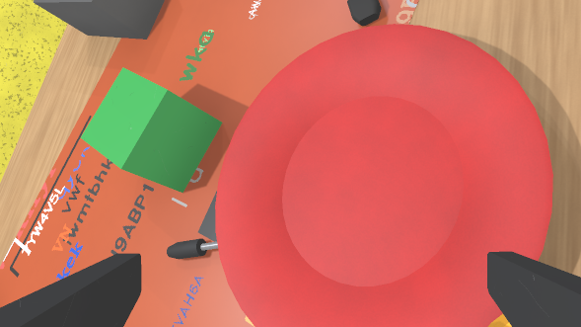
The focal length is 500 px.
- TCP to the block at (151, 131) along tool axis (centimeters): 16
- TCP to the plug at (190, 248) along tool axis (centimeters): 16
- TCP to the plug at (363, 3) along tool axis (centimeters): 17
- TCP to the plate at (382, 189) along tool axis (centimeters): 12
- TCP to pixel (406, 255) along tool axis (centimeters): 10
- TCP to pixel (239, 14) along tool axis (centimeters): 24
